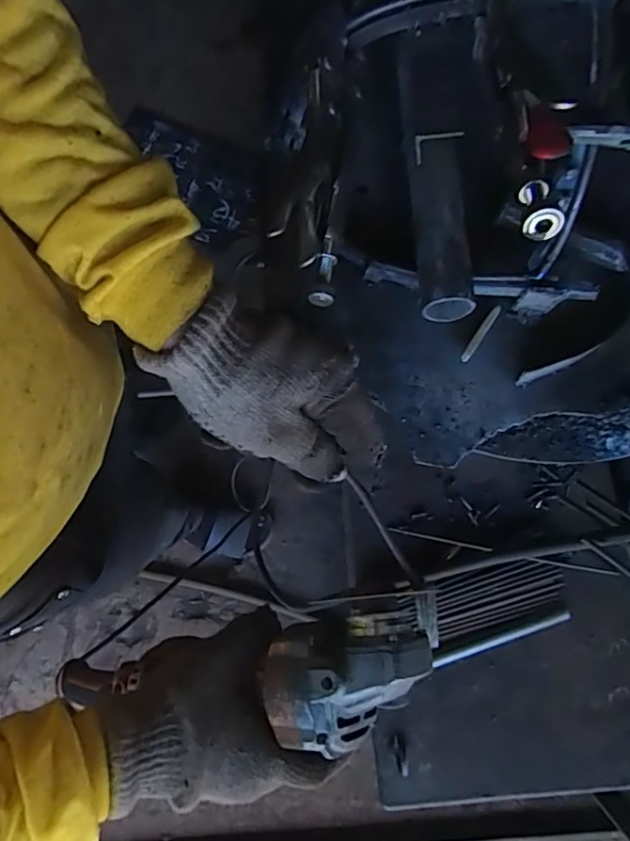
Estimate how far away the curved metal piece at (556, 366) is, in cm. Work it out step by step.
Edge pixels: (515, 382), (603, 346)
Physical span ≈ 6.2 cm
Apparent span = √((603 − 515)² + (382 − 346)²) = 95 px
Focal length ≈ 560 px
Depth = focal length × physical span / apparent span = 560 × 6.2 / 95 = 36.5 cm
